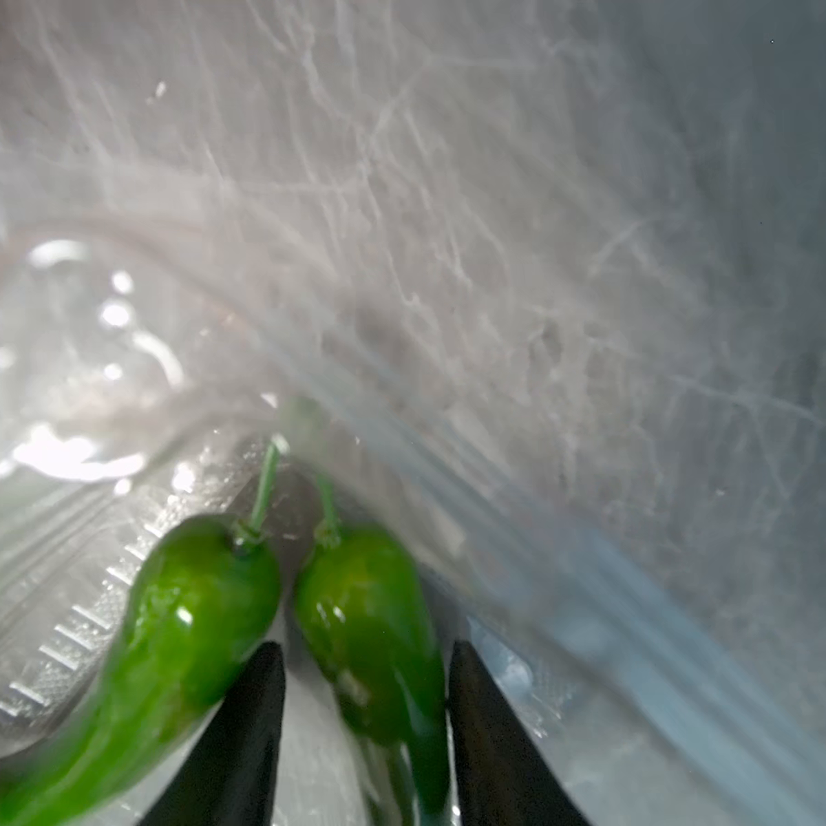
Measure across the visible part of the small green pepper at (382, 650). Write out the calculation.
Actual size ≈ 2.1 cm
Opposite edges: (321, 669), (435, 635)
Size in pixels = √((435 − 321)² + (669 − 635)²) = 119 px
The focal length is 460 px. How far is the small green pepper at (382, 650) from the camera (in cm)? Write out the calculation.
Depth = focal length × actual size ÷ size in pixels = 460 × 2.1 ÷ 119 = 8.1 cm
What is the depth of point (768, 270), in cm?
8.8
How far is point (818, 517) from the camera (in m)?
0.097
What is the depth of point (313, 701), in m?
0.105
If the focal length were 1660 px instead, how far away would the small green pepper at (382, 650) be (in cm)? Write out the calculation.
Depth = focal length × actual size ÷ size in pixels = 1660 × 2.1 ÷ 119 = 29.3 cm
